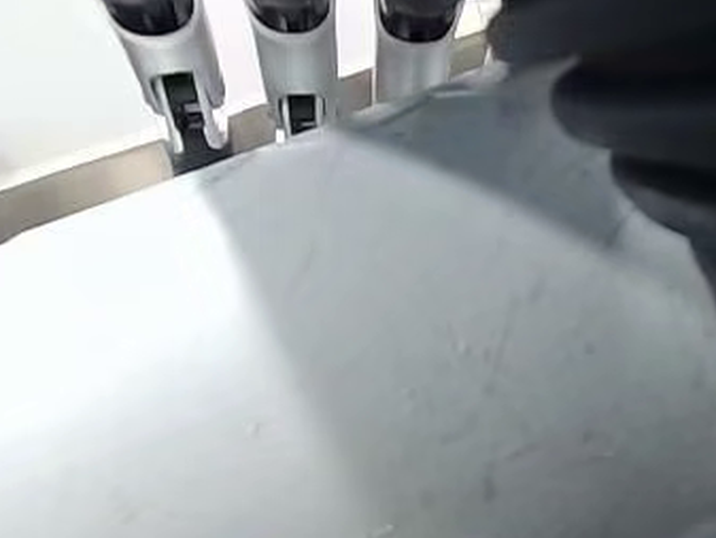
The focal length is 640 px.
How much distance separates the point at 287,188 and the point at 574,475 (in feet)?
0.165

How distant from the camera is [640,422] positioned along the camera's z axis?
7.4cm

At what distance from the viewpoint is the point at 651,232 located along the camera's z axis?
76mm

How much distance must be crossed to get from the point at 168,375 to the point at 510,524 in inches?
1.68

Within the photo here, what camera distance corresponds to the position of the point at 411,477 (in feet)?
0.244

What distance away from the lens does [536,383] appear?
74mm

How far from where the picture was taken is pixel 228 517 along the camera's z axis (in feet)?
0.243

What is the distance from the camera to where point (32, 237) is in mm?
95

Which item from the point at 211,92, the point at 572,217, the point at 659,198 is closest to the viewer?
the point at 659,198

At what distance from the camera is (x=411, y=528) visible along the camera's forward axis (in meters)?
0.075

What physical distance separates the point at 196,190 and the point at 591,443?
60 mm

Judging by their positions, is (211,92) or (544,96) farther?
(211,92)

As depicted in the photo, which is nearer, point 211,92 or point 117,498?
point 117,498

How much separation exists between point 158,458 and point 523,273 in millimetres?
46

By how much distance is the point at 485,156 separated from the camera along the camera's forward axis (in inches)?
3.21

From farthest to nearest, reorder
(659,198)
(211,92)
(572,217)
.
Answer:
(211,92) → (572,217) → (659,198)

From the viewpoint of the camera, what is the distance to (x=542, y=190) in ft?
0.260

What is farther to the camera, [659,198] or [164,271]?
[164,271]

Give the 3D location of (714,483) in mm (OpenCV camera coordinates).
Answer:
(44, 27, 75)

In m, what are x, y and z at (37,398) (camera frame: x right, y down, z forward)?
(-0.035, 0.014, 0.078)

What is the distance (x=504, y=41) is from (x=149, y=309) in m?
0.051

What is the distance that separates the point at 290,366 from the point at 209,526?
0.060ft

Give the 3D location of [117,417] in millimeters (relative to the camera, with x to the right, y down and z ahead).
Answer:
(-26, 16, 76)
